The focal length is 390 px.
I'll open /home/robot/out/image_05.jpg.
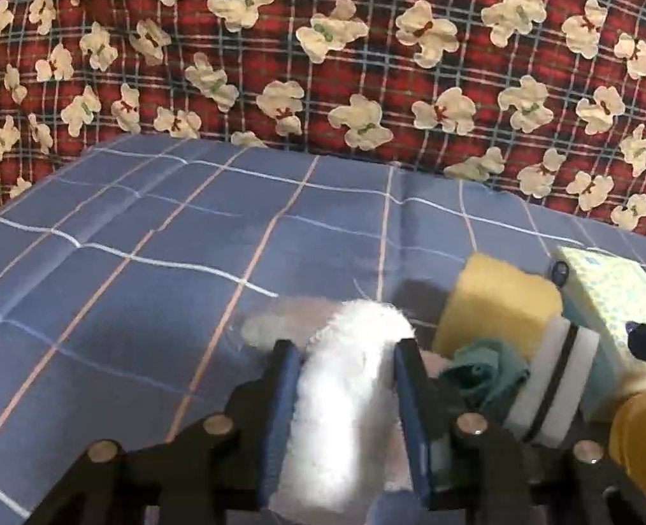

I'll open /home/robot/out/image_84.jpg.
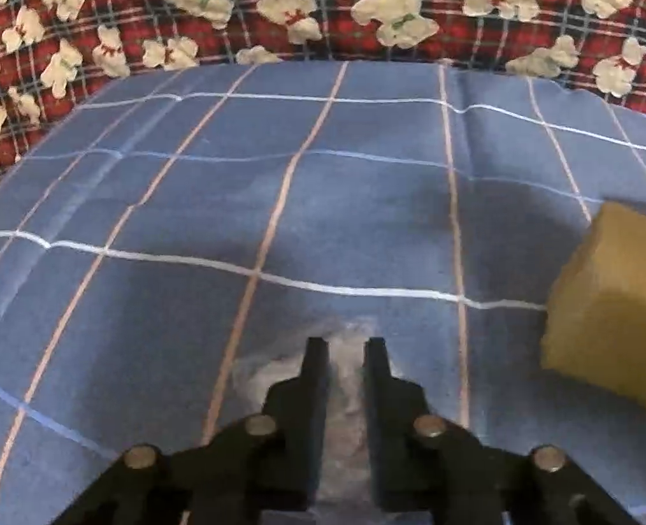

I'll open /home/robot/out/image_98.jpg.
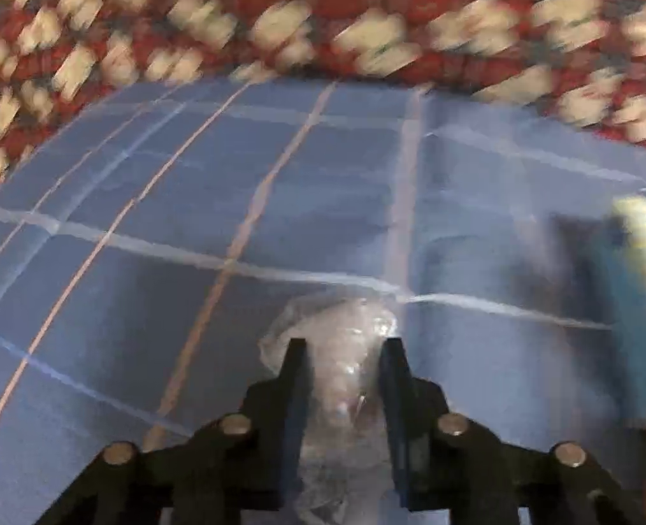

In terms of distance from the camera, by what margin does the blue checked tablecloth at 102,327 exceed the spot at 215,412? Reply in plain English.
The gap is 2.6cm.
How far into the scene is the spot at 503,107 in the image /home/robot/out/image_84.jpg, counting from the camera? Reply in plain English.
Looks like 27.0cm.
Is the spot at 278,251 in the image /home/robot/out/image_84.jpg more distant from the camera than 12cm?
Yes.
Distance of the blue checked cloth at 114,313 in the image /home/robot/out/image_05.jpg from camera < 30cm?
Yes.
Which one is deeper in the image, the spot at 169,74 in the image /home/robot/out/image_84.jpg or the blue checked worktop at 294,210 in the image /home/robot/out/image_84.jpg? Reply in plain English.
The spot at 169,74 in the image /home/robot/out/image_84.jpg is deeper.
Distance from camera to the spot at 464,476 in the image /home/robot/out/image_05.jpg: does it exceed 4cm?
Yes.
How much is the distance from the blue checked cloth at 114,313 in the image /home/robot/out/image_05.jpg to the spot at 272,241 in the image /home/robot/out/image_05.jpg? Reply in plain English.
It's about 12.9cm.
